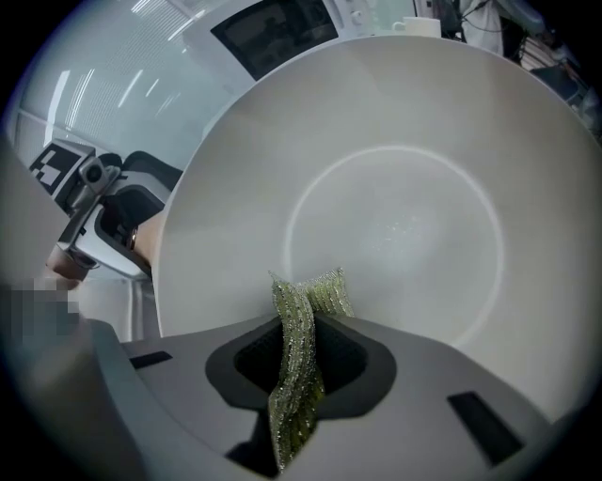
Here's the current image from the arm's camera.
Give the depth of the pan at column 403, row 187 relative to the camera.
10.6 cm

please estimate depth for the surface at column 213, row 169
10.8 cm

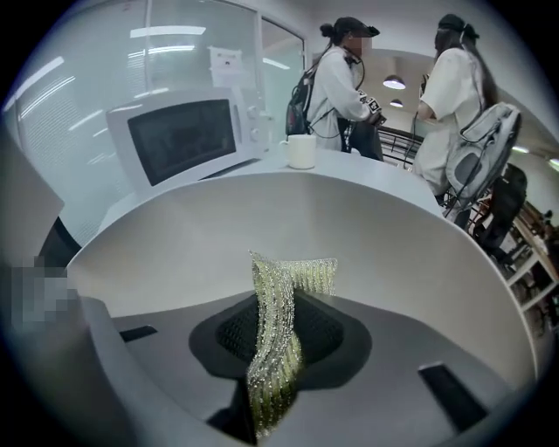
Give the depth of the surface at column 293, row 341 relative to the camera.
8.4 cm

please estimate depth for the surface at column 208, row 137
29.6 cm

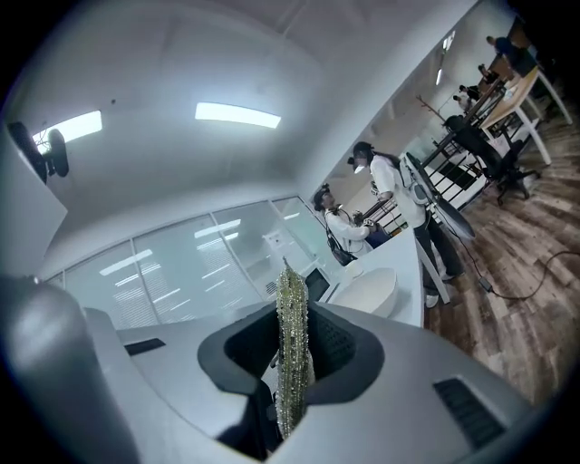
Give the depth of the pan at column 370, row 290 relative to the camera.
53.0 cm

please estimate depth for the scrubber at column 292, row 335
8.3 cm

